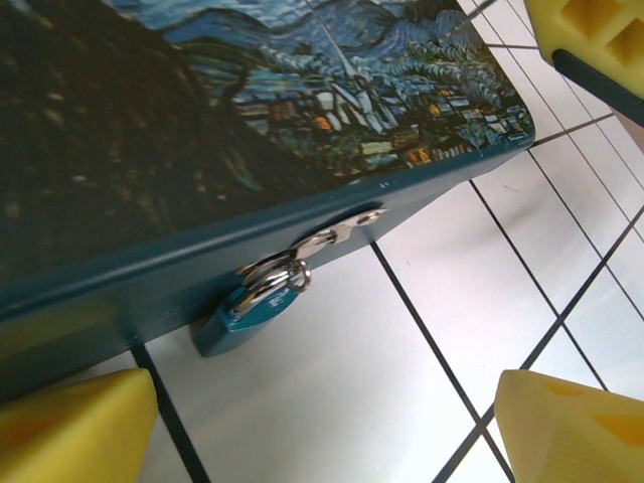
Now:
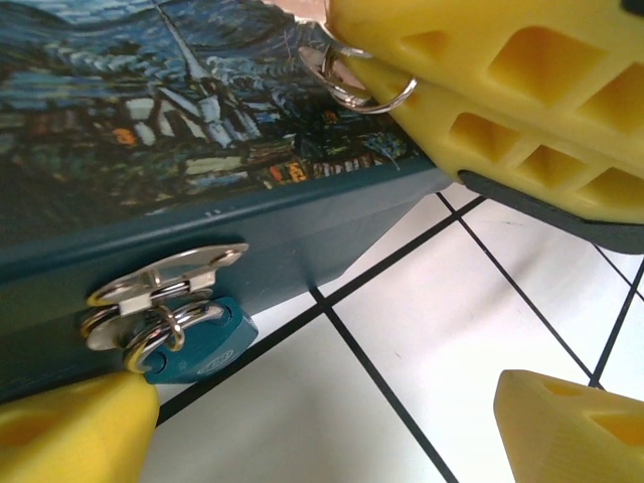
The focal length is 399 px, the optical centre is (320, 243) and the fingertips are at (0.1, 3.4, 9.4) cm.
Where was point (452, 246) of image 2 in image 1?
[459, 195]
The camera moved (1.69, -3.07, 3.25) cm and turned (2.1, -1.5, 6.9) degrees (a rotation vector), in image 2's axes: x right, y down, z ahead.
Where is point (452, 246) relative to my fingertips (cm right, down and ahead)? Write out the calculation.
Match in image 1: (459, 195)
Lens distortion: small
Without the rotation = (459, 195) rotated by (-2.1, 1.5, -6.9) degrees = (464, 192)
Shift in y = 192 − 246 = -54 px
Pixels from centre = 192 − 243 = -51 px
Depth = (focal length × move down − pixels from centre × move ahead) ÷ shift = (399 × (-3.07) − (-51) × 3.25) ÷ (-54) = (-1224.93 − (-165.75)) ÷ (-54) = -1059.18 ÷ (-54) = 19.6 cm
Right of the camera = (x − centre x) × depth ÷ focal length = (452 − 320) × 19.6 ÷ 399 = 6.5 cm
Down from the camera = (y − centre y) × depth ÷ focal length = (246 − 243) × 19.6 ÷ 399 = 0.1 cm
Offset = (right, down, depth) − fingertips = (6.5, 0.1, 19.6) − (0.1, 3.4, 9.4) = (6.4, -3.3, 10.2) cm
Would the fingertips close on that exact spot? no
